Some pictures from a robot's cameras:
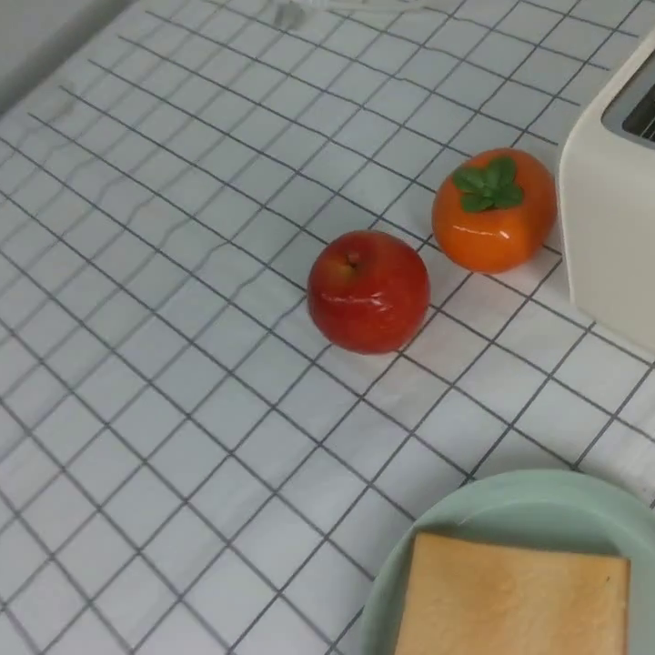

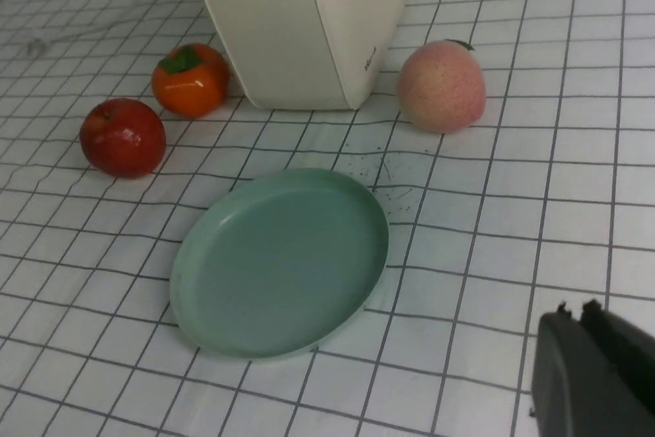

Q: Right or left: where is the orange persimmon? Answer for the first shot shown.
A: right
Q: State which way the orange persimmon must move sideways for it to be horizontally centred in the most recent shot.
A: right
